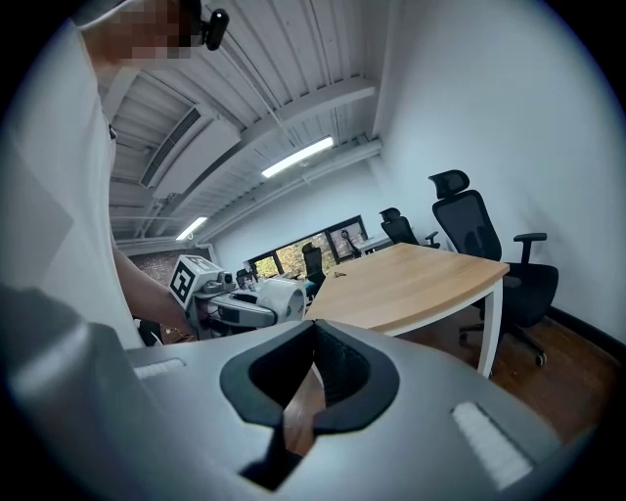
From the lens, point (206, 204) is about 119 inches away.
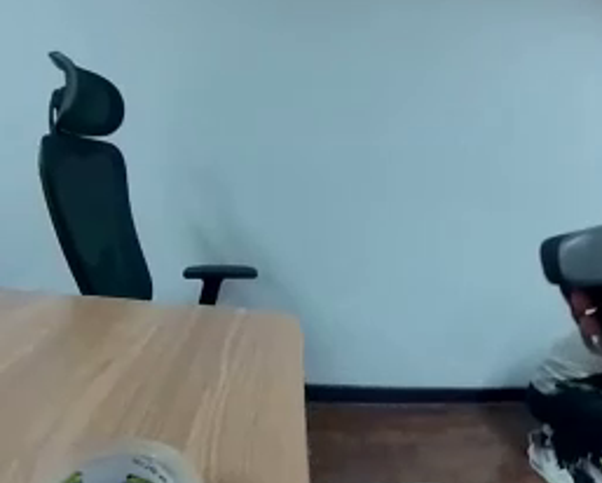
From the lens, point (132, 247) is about 38 inches away.
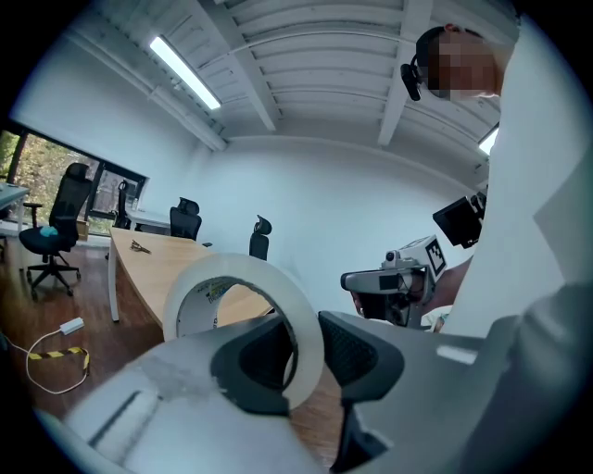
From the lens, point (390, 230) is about 60 inches away.
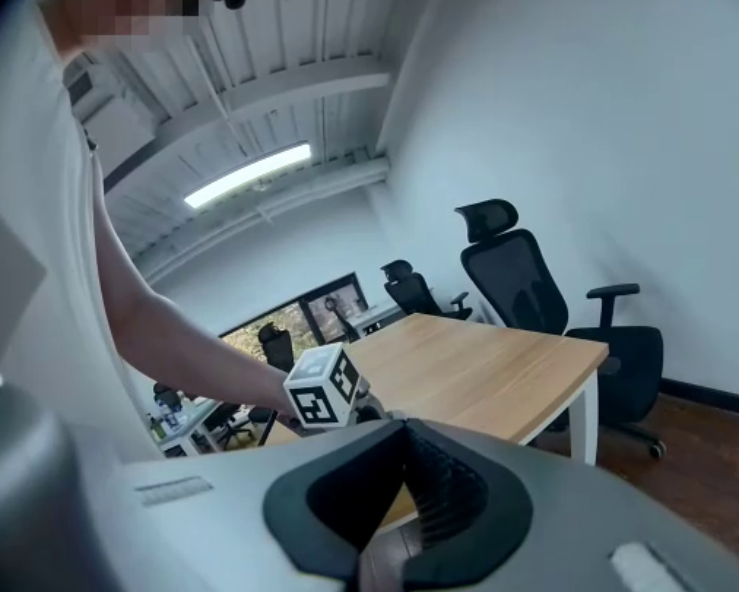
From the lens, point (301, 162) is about 108 inches away.
